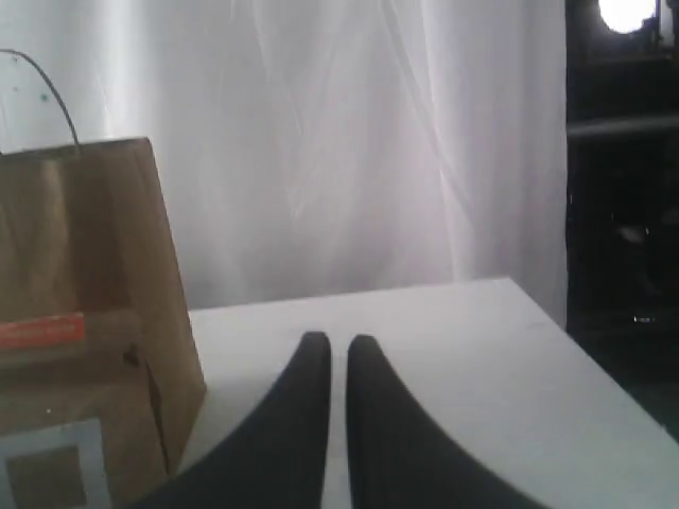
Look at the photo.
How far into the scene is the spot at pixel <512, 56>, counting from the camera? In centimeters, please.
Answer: ~75.6cm.
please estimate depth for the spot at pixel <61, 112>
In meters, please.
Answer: ~0.761m.
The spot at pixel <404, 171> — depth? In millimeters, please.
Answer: ~796mm.
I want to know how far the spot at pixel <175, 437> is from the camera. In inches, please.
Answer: ~17.4in.
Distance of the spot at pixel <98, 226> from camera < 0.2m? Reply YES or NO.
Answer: NO.
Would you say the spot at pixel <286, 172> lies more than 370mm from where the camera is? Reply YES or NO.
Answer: YES.
